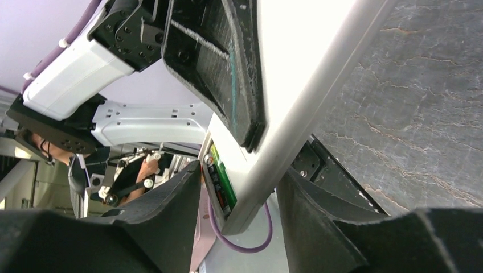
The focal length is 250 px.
How far off are the gripper fingertips from the green battery at pixel <220, 166>, in m? Leave out the unit. 0.025
